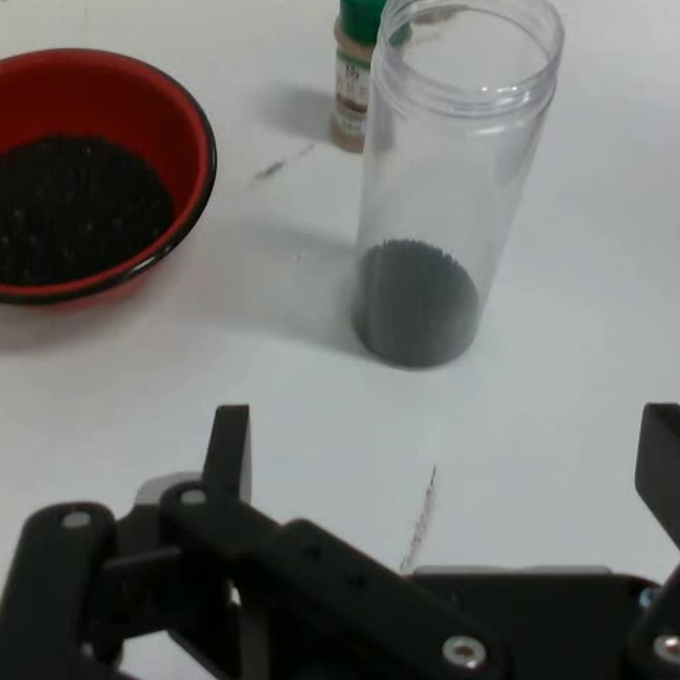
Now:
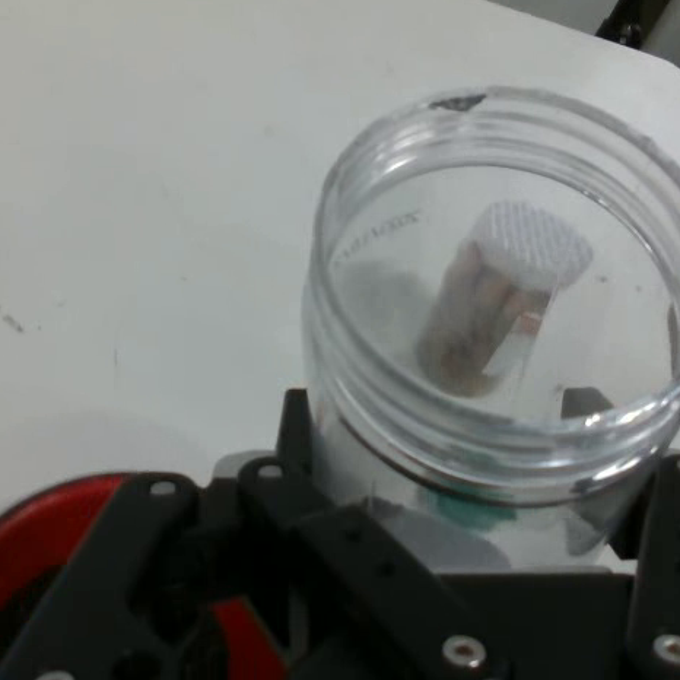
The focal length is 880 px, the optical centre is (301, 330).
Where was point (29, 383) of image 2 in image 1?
[10, 35]
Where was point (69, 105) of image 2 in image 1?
out of view
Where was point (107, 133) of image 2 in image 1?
out of view
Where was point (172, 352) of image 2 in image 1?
[138, 4]
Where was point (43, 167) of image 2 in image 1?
out of view
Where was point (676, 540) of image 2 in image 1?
on the gripper
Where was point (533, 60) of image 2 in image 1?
out of view
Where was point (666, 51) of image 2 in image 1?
out of view
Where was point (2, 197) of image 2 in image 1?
out of view
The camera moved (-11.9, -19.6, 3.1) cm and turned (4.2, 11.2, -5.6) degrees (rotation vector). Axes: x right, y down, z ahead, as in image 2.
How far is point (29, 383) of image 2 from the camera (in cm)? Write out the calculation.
Same point in image 1: (10, 35)
Lens distortion: small
Without the rotation = (10, 35) rotated by (-4.2, -11.2, 5.6) degrees = (-156, 46)
Shift in y = 46 - 383 = -337 px
Pixels from centre = 46 - 330 = -284 px
Depth = (focal length * move down - pixels from centre * move ahead) / shift = (880 * (-19.6) - (-284) * 3.1) / (-337) = (-17248 - (-880.4)) / (-337) = -16367.6 / (-337) = 48.6 cm
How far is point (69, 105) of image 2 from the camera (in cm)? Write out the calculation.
Same point in image 1: out of view, so can't triangulate
Depth by eye ~ 62.3 cm
